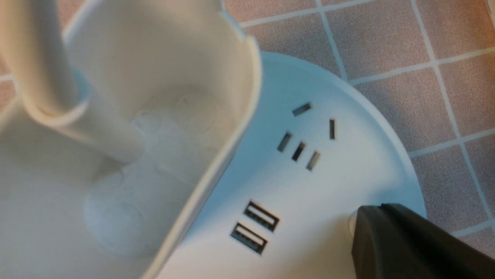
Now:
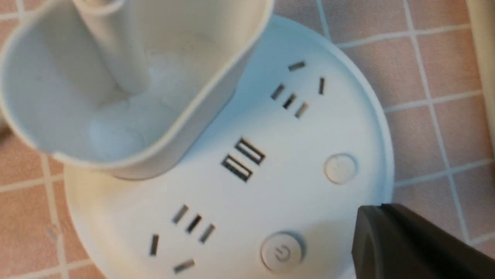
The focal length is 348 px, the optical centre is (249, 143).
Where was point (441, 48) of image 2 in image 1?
[467, 77]
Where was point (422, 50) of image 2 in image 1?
[446, 82]
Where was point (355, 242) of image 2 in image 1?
on the gripper
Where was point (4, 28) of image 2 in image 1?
out of view
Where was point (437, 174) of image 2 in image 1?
[476, 225]
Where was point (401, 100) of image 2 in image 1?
[428, 141]
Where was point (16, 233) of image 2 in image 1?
out of view
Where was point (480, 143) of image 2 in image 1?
out of view
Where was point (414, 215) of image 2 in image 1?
on the gripper
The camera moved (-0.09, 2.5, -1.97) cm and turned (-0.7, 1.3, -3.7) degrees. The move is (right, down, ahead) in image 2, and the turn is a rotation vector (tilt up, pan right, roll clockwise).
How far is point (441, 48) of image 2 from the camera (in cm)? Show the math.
Match in image 1: (467, 77)
Lens distortion: small
Corrected for the turn = (467, 77) rotated by (0.7, -1.3, 3.7) degrees = (460, 87)
Shift in y = 87 - 48 = 39 px
Pixels from centre = 87 - 143 = -56 px
Depth = (focal length · move down - pixels from centre · move ahead) / shift = (348 · 2.5 - (-56) · (-1.97)) / 39 = (870 - 110.32) / 39 = 759.68 / 39 = 19.5 cm
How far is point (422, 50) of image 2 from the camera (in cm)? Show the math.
Match in image 1: (446, 82)
Lens distortion: small
Corrected for the turn = (446, 82) rotated by (0.7, -1.3, 3.7) degrees = (440, 91)
Shift in y = 91 - 50 = 41 px
Pixels from centre = 91 - 143 = -52 px
Depth = (focal length · move down - pixels from centre · move ahead) / shift = (348 · 2.5 - (-52) · (-1.97)) / 41 = (870 - 102.44) / 41 = 767.56 / 41 = 18.7 cm
